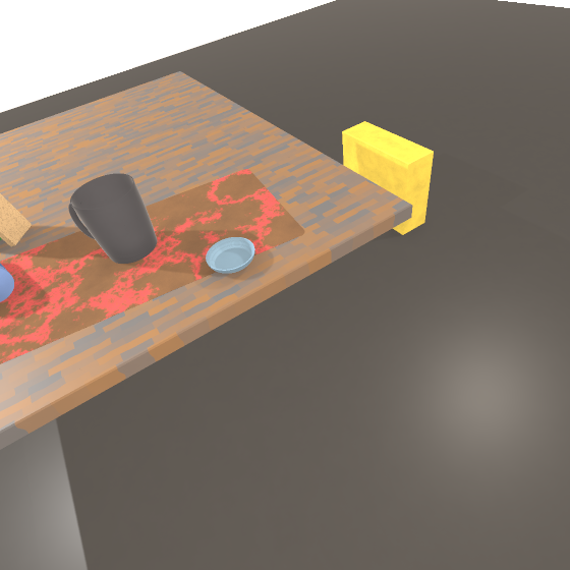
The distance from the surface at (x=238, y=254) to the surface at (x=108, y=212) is 203 mm.
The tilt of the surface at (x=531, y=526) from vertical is 90 deg.
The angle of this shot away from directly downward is 45 deg.
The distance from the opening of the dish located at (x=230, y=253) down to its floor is 14 mm.
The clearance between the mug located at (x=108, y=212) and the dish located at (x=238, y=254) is 112 mm.
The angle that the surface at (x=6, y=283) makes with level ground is 90 deg.
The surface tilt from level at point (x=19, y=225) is 77 deg.
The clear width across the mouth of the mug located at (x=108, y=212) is 97 mm.
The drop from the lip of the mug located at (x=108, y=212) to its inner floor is 110 mm.
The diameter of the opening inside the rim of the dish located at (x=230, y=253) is 74 mm.
